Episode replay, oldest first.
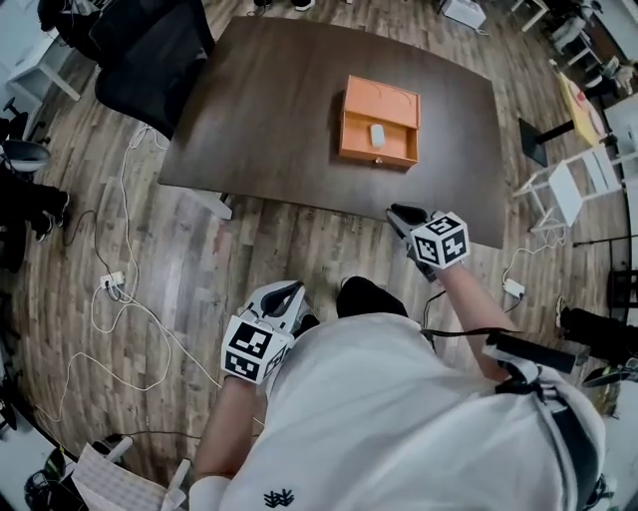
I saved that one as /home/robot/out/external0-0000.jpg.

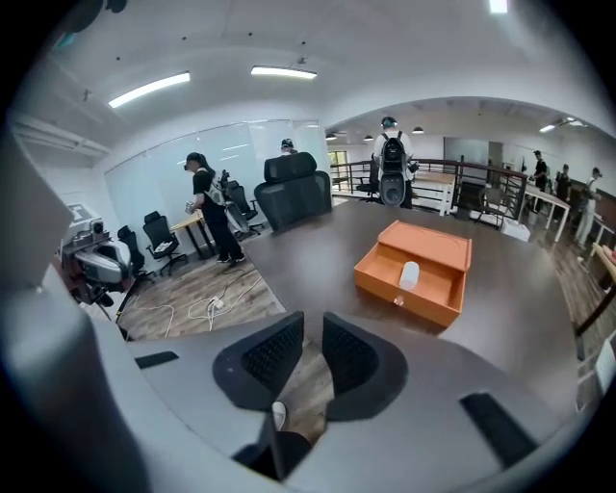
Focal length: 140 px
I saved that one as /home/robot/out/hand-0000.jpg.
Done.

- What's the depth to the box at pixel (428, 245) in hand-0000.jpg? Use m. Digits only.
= 0.33
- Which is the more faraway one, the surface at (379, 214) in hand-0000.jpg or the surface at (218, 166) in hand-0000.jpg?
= surface at (218, 166) in hand-0000.jpg
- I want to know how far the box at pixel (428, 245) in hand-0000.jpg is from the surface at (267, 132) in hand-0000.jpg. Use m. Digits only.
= 4.01
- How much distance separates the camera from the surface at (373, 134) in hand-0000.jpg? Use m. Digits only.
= 3.95
